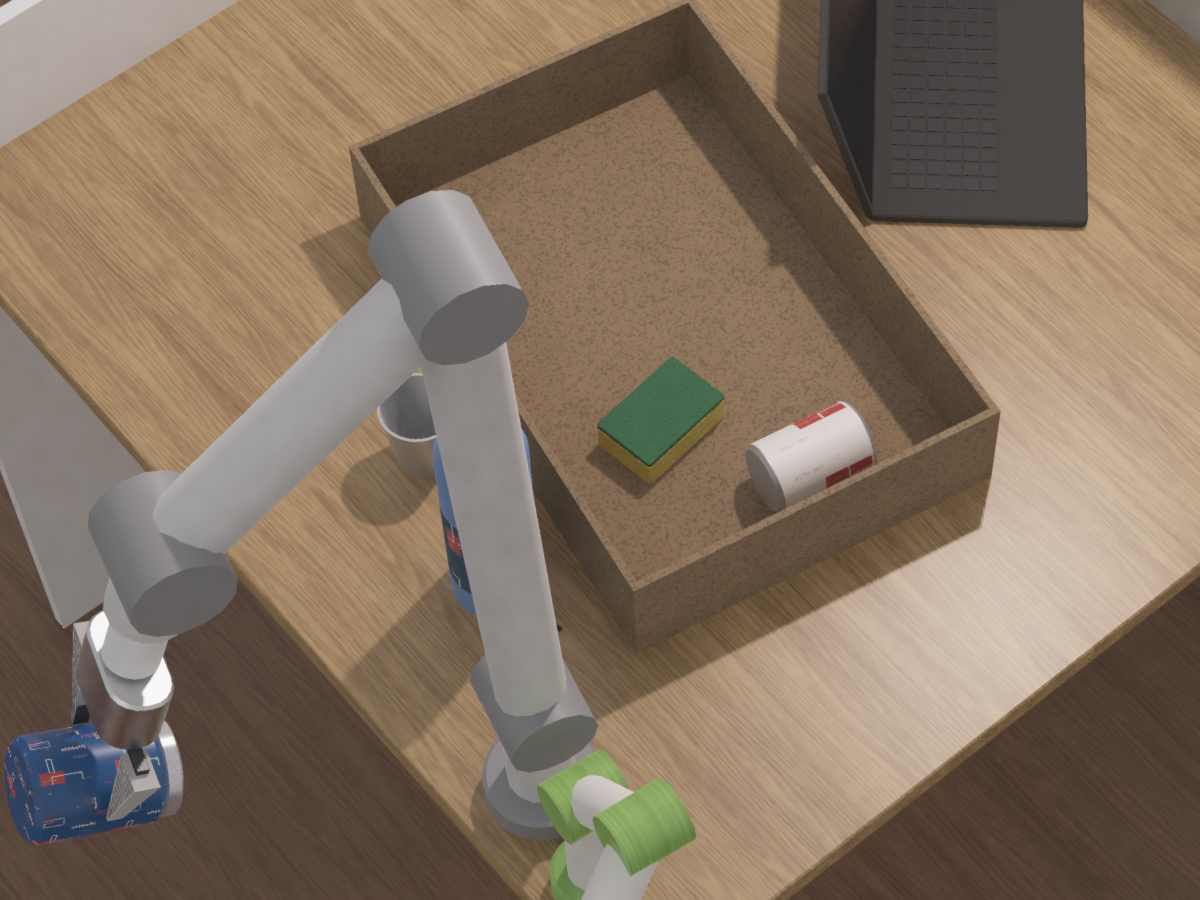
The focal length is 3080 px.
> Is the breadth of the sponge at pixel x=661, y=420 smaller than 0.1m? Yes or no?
Yes
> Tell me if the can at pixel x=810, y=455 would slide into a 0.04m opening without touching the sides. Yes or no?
No
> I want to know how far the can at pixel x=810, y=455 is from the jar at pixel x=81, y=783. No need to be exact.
Around 0.9m
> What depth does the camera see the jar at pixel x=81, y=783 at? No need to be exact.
Around 2.4m
